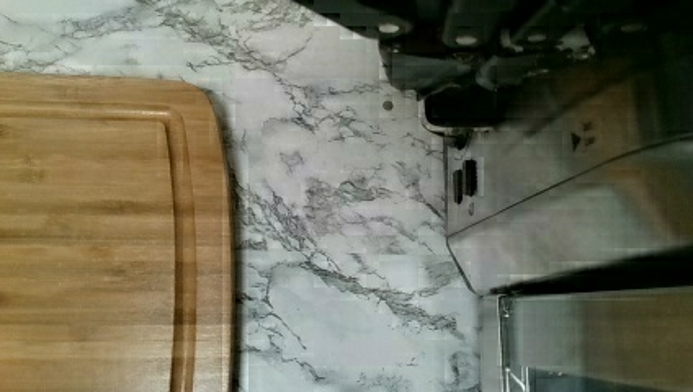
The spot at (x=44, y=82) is 0.019 meters above the counter.
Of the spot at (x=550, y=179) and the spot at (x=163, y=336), the spot at (x=550, y=179) is higher.
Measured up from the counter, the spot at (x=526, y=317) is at 0.076 meters.
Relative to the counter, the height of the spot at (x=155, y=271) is 0.018 meters.
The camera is 0.268 meters above the counter.
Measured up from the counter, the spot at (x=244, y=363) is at 0.000 meters.
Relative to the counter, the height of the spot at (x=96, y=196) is 0.018 meters.
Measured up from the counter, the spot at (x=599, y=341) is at 0.115 meters.
